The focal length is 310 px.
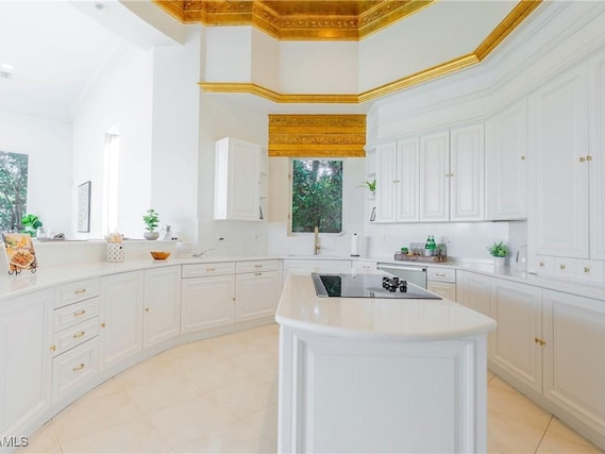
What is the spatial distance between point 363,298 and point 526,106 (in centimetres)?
237

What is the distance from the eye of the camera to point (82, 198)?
5807 mm

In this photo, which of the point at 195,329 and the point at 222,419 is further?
the point at 195,329

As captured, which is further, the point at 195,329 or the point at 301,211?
the point at 301,211

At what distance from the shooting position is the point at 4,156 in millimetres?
5772

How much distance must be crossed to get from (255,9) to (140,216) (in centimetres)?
308

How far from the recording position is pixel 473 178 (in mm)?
3368

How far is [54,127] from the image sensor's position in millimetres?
6424

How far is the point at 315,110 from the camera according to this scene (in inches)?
173

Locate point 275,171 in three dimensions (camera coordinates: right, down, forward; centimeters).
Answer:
(-39, -81, 455)

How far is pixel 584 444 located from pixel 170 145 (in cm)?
451

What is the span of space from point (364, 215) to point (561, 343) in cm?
286

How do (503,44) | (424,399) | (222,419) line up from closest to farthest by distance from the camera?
(424,399), (222,419), (503,44)

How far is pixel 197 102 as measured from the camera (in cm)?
387

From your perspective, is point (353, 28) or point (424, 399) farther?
point (353, 28)

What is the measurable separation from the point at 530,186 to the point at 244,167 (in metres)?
3.00

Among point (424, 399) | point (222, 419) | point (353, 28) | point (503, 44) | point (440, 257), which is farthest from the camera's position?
point (353, 28)

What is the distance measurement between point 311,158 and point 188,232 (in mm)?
2068

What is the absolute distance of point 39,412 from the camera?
1.72 metres

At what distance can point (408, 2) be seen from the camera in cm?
384

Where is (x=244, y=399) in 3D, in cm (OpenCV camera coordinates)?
(-41, 121, 218)

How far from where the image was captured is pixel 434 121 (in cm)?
372

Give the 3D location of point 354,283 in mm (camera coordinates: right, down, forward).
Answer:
(312, 340, 1888)
